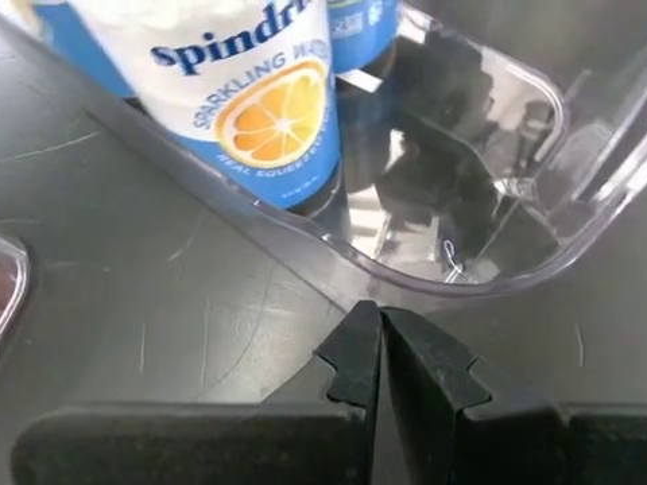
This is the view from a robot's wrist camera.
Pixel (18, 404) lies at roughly 17.5 centimetres from the camera.
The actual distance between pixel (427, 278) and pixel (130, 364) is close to 12.7 centimetres.
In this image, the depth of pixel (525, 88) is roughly 21.6 centimetres.
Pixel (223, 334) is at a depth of 17.9 centimetres.
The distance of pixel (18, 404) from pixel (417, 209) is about 18.2 centimetres.
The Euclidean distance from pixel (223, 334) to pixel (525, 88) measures 18.7 centimetres.
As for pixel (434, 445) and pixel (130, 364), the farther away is pixel (130, 364).
